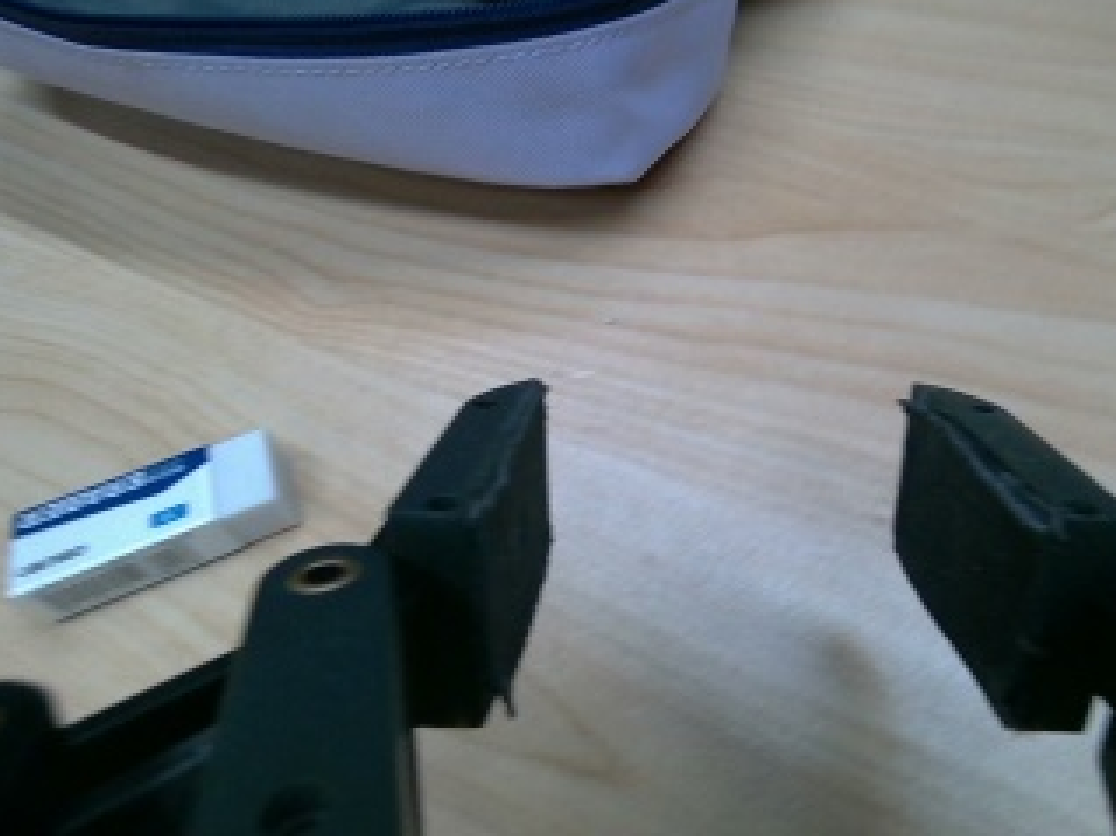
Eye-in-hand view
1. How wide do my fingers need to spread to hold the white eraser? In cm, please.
2.0 centimetres.
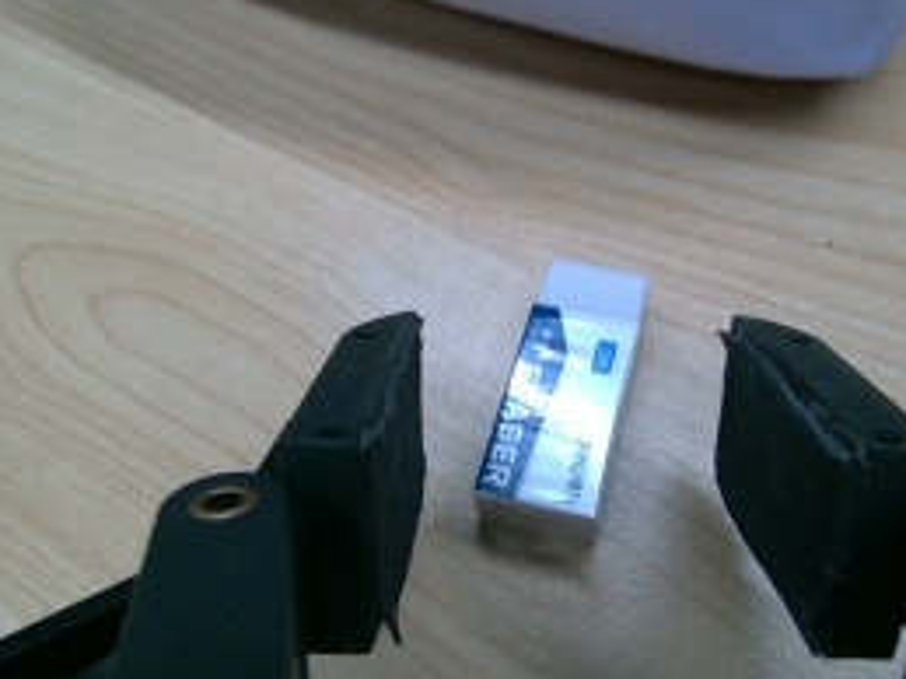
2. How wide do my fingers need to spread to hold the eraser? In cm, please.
1.5 centimetres.
